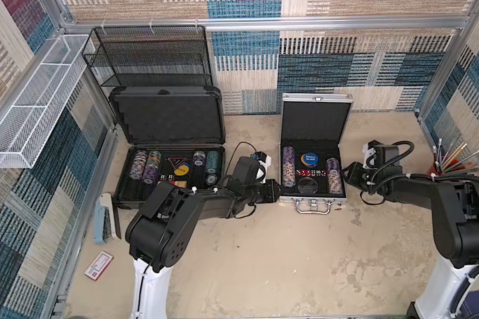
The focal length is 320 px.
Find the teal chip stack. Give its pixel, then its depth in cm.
(213, 157), 105.9 cm
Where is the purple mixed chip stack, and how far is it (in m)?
(150, 173), 1.021 m
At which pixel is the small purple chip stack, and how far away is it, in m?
(198, 159), 1.058 m
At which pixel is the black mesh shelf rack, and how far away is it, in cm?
(131, 56), 105.5 cm
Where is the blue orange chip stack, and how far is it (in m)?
(136, 172), 1.022 m
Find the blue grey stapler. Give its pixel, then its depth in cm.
(104, 218), 93.9 cm
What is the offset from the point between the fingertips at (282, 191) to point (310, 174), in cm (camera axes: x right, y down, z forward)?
9.5, -4.9, 4.8
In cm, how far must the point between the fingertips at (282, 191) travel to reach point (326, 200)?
13.5
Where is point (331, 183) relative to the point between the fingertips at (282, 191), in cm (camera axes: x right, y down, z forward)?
15.3, -2.2, 0.3
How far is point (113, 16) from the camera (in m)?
0.945
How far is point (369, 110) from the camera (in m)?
1.266
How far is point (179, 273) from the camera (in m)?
0.875
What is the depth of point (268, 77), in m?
1.142
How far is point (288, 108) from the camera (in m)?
0.965
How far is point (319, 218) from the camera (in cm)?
96.8
